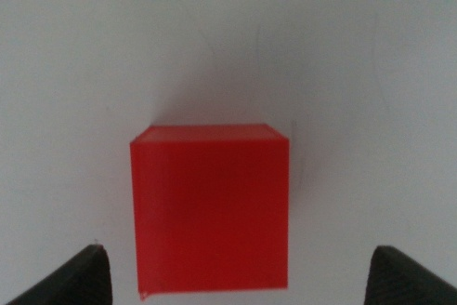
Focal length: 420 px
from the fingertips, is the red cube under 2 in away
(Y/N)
Y.
